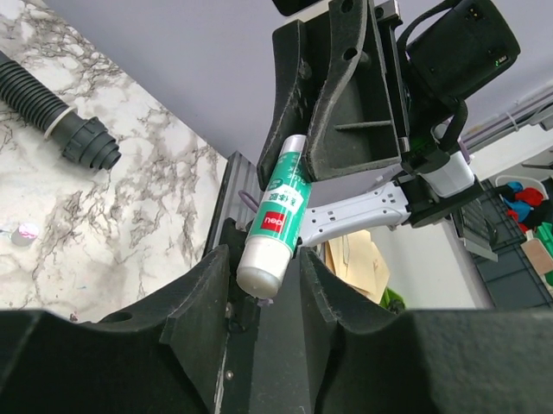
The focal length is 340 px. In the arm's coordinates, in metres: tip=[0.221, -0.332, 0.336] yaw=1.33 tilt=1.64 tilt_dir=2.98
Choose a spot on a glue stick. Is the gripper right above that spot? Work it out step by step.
Glue stick: at (271, 241)
Spot straight below the gripper: (264, 253)
Offset right in the image ≈ -0.013 m (measured parallel to the ground, though from here the point appears right of the landing spot)
Offset up in the image ≈ -0.011 m (measured parallel to the ground, though from here the point appears above the landing spot)
Image right, in the arm's axes = (cos(yaw), sin(yaw)) = (cos(1.33), sin(1.33)) = (0.238, 0.971)
Image up, in the arm's axes = (-sin(yaw), cos(yaw)) = (-0.971, 0.238)
Move = offset right · image right + offset up · image up = -0.013 · (0.238, 0.971) + (-0.011) · (-0.971, 0.238) = (0.008, -0.015) m
Target = tip + move = (0.221, -0.332) + (0.008, -0.015) = (0.229, -0.347) m
Distance to move = √(0.008² + (-0.015)²) = 0.017 m
Lined up (within 0.02 m)? 0.017 < 0.02, so yes
